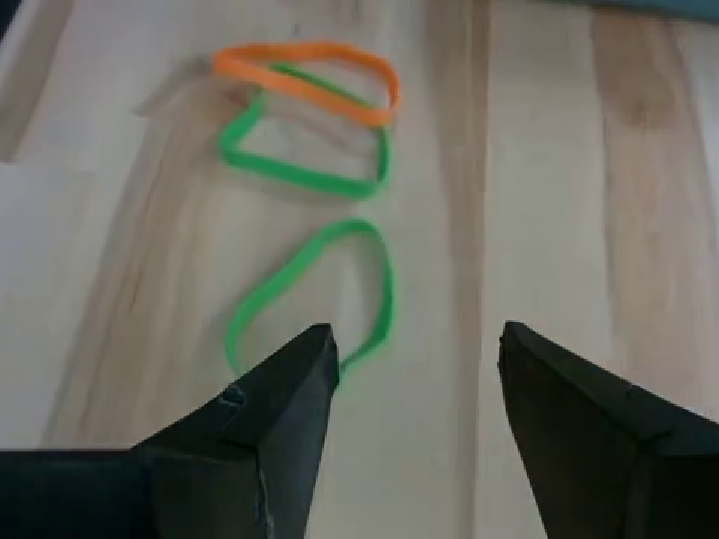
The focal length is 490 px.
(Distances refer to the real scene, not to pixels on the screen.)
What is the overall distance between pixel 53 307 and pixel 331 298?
86mm

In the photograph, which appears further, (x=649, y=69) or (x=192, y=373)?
(x=649, y=69)

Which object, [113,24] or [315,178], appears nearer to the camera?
[315,178]

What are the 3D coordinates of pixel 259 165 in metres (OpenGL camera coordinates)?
(-0.035, 0.037, -0.174)

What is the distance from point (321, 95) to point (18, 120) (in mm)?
108

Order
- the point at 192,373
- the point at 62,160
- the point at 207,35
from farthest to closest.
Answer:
the point at 207,35 → the point at 62,160 → the point at 192,373

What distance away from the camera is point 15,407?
0.472 ft

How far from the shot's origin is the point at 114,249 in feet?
0.53

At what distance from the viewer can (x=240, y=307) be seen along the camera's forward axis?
0.16m

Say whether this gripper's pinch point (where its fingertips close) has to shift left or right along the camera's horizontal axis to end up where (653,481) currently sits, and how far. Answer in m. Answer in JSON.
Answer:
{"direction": "right", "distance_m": 0.020}

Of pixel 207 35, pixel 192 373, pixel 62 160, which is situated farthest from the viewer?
pixel 207 35

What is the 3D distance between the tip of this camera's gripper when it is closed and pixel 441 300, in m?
0.05

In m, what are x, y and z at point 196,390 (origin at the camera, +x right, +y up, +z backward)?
(-0.048, -0.036, -0.147)

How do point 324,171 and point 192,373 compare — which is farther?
point 324,171

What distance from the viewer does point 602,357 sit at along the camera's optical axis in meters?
0.15

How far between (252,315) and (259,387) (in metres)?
0.08

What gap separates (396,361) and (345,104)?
3.84 inches

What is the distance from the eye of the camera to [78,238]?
16.3 centimetres

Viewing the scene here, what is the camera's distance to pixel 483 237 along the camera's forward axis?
167mm

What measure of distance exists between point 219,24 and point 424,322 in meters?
0.14

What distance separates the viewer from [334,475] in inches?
5.52

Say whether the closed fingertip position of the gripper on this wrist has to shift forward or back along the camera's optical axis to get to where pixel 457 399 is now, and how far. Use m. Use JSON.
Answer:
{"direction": "forward", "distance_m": 0.040}

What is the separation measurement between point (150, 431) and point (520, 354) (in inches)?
4.27

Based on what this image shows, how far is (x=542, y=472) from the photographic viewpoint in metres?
0.09

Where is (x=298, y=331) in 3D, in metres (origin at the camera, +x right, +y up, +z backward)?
(-0.019, -0.019, -0.154)

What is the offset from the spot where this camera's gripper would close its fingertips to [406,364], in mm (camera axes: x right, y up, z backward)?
(-1, -12, -43)

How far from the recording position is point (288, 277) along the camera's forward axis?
16.0 centimetres
